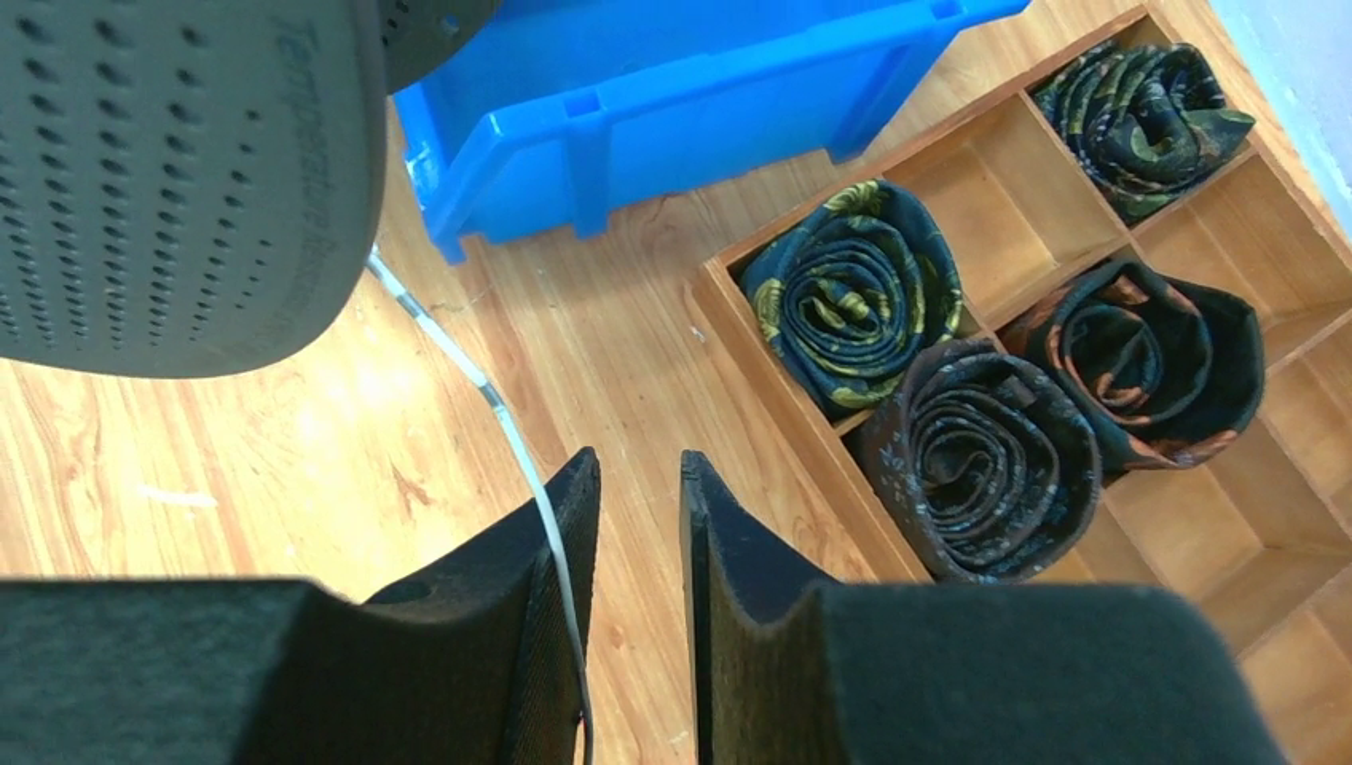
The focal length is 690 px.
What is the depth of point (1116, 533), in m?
0.29
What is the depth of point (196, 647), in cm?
3.2
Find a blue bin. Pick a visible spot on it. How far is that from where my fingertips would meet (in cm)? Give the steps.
Where the fingertips would meet: pixel (642, 468), depth ≈ 14.9 cm
Blue bin: pixel (608, 104), depth ≈ 22.5 cm
Ahead = object depth − fingertip depth = 22.5 − 14.9 = 7.6 cm
Right of the fingertips ≈ -1.4 cm
Down from the fingertips ≈ -11.0 cm
Straight-line distance = √(ahead² + right² + down²) = √(7.6² + (-1.4)² + (-11.0)²) = 13.4 cm
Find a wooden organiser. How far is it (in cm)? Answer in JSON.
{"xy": [1226, 533], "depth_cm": 33.0}
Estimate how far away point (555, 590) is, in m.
0.09
